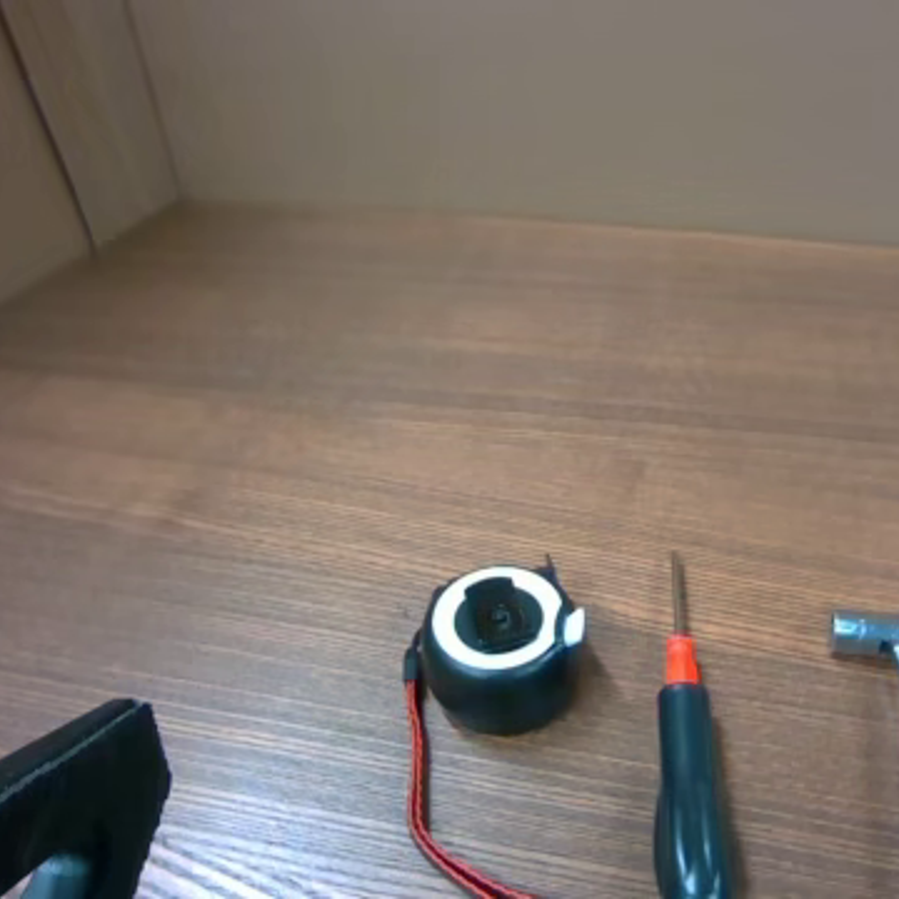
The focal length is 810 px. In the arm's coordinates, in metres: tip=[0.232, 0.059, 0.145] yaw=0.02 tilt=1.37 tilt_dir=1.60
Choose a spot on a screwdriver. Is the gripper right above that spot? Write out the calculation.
Screwdriver: pixel (685, 775)
Where the gripper would land: below the picture
Offset right in the picture: about 0.035 m
Offset up in the picture: about 0.077 m
Picture right, in the arm's axes = (cos(yaw), sin(yaw)) = (cos(0.02), sin(0.02)) = (1.000, 0.020)
Picture up, in the arm's axes = (-sin(yaw), cos(yaw)) = (-0.020, 1.000)
Move = offset right * picture right + offset up * picture up = 0.035 * (1.000, 0.020) + 0.077 * (-0.020, 1.000) = (0.033, 0.078) m
Goal = tip + move = (0.232, 0.059) + (0.033, 0.078) = (0.265, 0.137) m
Length of the move = sqrt(0.033^2 + 0.078^2) = 0.085 m
Lined up (within 0.02 m)? 0.085 >= 0.02, so no
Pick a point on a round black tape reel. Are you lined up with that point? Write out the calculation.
Round black tape reel: pixel (498, 643)
Where the gripper would land: below the picture
Offset right in the picture: about -0.023 m
Offset up in the picture: about 0.117 m
Picture right, in the arm's axes = (cos(yaw), sin(yaw)) = (cos(0.02), sin(0.02)) = (1.000, 0.020)
Picture up, in the arm's axes = (-sin(yaw), cos(yaw)) = (-0.020, 1.000)
Move = offset right * picture right + offset up * picture up = -0.023 * (1.000, 0.020) + 0.117 * (-0.020, 1.000) = (-0.025, 0.117) m
Goal = tip + move = (0.232, 0.059) + (-0.025, 0.117) = (0.207, 0.176) m
Length of the move = sqrt((-0.025)^2 + 0.117^2) = 0.120 m
Lined up (within 0.02 m)? 0.120 >= 0.02, so no
